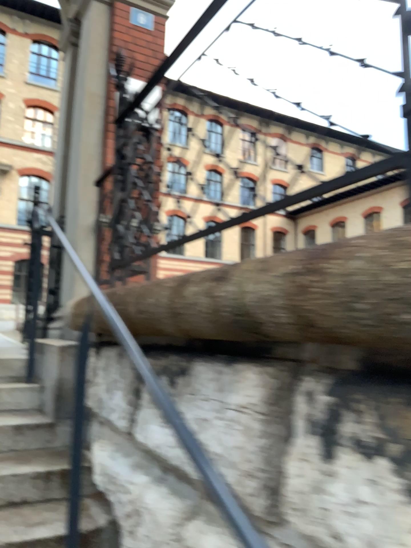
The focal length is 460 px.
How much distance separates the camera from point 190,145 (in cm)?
169

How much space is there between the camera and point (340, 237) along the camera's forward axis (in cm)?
90

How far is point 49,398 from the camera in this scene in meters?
2.51

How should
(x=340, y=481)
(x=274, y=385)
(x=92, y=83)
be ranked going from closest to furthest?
(x=340, y=481) < (x=274, y=385) < (x=92, y=83)

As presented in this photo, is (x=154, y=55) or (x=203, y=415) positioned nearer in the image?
(x=203, y=415)

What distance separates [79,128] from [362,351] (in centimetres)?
378

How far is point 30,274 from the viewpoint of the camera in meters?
2.94

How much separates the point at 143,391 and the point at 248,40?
3.95ft

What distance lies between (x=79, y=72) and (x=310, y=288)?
4214 millimetres

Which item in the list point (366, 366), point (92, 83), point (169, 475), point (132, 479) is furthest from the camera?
point (92, 83)

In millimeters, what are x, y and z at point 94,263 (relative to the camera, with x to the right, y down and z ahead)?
(-871, -38, 3627)

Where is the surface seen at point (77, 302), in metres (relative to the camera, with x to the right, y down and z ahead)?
(-0.51, 0.13, 1.82)

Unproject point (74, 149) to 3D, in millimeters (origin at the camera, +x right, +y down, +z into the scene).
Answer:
(-1161, -1057, 4113)

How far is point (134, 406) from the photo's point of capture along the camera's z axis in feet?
5.64

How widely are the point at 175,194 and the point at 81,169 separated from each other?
242cm

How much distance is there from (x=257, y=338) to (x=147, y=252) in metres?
1.05

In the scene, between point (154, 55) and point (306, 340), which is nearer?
point (306, 340)

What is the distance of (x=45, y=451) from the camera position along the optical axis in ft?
7.21

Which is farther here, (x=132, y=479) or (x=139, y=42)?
(x=139, y=42)

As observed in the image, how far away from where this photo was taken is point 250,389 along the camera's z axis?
3.59 ft

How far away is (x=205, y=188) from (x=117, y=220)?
1.00 meters

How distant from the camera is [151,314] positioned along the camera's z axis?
1.38 metres

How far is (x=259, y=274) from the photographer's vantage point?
3.06ft
